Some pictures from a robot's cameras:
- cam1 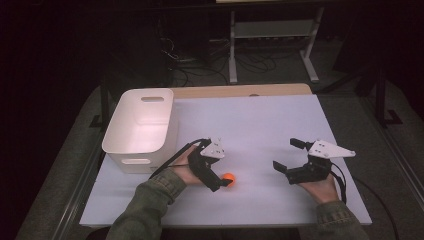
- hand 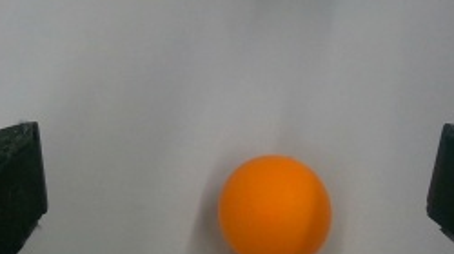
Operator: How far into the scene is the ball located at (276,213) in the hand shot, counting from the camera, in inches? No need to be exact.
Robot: 5
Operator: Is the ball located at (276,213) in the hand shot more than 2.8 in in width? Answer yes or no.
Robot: No
